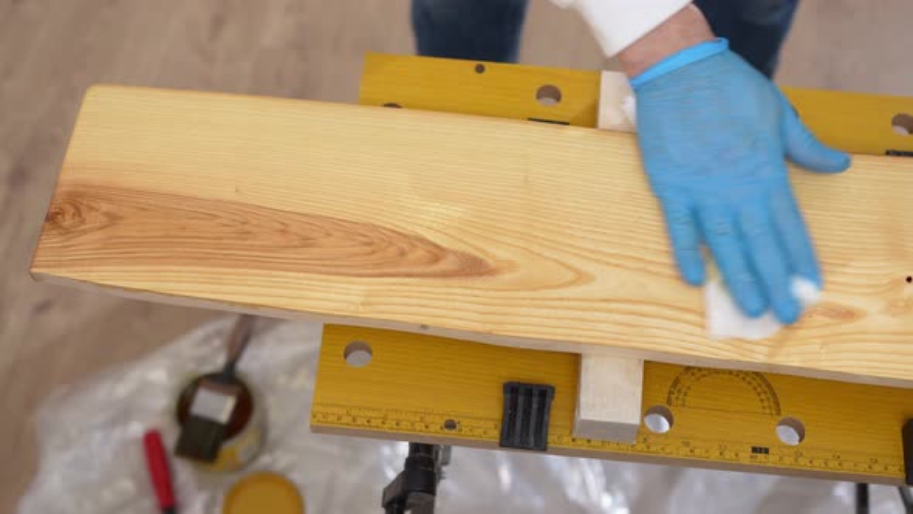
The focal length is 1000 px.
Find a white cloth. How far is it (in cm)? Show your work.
Pixel: (738, 321)
Edge pixels: (707, 319), (819, 298)
Apparent size = sqrt((819 - 707)^2 + (319 - 298)^2) = 114 px
True size ≈ 7.6 cm
Depth = focal length * true size / apparent size = 1000 * 7.6 / 114 = 66.7 cm
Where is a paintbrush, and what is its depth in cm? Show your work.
Pixel: (214, 401)
Edge pixels: (192, 459), (248, 315)
Apparent size = sqrt((248 - 192)^2 + (459 - 315)^2) = 155 px
True size ≈ 16.1 cm
Depth = focal length * true size / apparent size = 1000 * 16.1 / 155 = 103.9 cm
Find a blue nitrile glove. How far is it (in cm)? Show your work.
Pixel: (731, 172)
Edge pixels: (684, 51), (783, 321)
Apparent size = sqrt((783 - 684)^2 + (321 - 51)^2) = 288 px
True size ≈ 20.0 cm
Depth = focal length * true size / apparent size = 1000 * 20.0 / 288 = 69.4 cm
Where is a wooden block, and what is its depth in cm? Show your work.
Pixel: (608, 398)
Edge pixels: (605, 440), (612, 356)
Apparent size = sqrt((612 - 605)^2 + (440 - 356)^2) = 84 px
True size ≈ 5.9 cm
Depth = focal length * true size / apparent size = 1000 * 5.9 / 84 = 70.2 cm
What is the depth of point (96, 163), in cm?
70.9
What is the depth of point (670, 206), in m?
0.69
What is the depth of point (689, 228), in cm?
68.1
